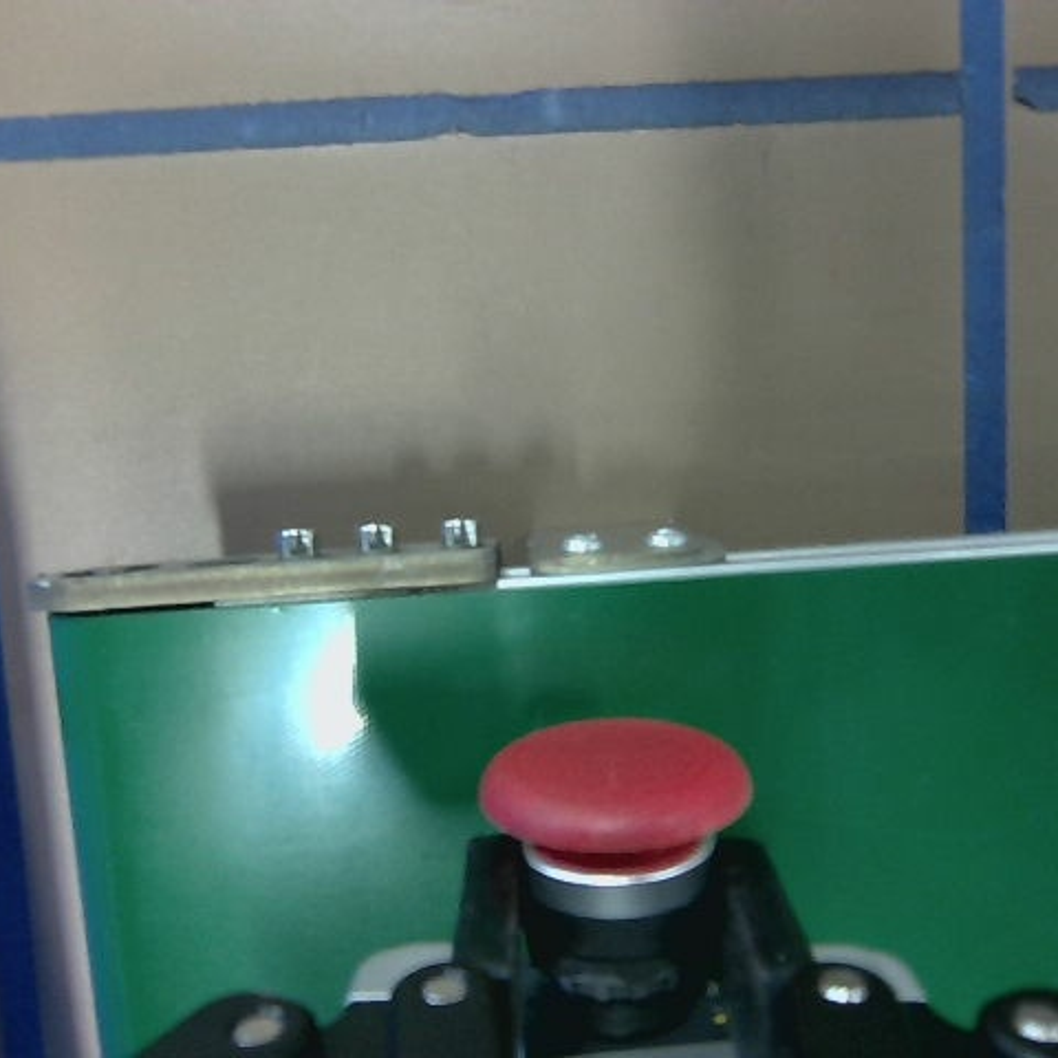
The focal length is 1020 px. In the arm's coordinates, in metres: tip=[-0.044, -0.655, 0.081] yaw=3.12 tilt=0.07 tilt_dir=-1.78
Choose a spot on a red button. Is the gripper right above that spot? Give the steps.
Red button: pixel (607, 794)
Spot straight below the gripper: (631, 899)
Offset right in the picture ≈ -0.004 m
Offset up in the picture ≈ 0.021 m
Picture right, in the arm's axes = (cos(yaw), sin(yaw)) = (cos(3.12), sin(3.12)) = (-1.000, 0.022)
Picture up, in the arm's axes = (-sin(yaw), cos(yaw)) = (-0.022, -1.000)
Move = offset right × picture right + offset up × picture up = -0.004 × (-1.000, 0.022) + 0.021 × (-0.022, -1.000) = (0.004, -0.021) m
Goal = tip + move = (-0.044, -0.655) + (0.004, -0.021) = (-0.040, -0.676) m
Distance to move = √(0.004² + (-0.021)²) = 0.021 m
Lined up (within 0.02 m)? 0.021 ≥ 0.02, so no
